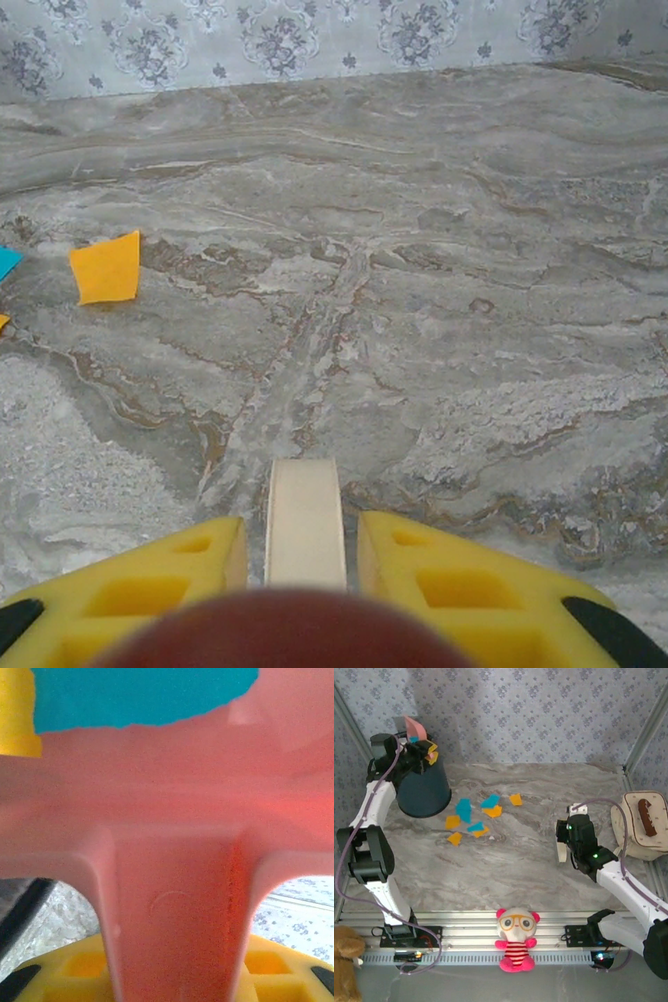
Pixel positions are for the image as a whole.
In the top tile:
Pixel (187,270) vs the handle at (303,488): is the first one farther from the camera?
Yes
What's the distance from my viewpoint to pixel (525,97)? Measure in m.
0.457 metres
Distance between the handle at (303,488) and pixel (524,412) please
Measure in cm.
22.3 centimetres
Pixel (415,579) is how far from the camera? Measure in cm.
7.0 centimetres
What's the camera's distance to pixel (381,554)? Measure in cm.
7.5 centimetres
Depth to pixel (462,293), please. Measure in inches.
13.5 inches
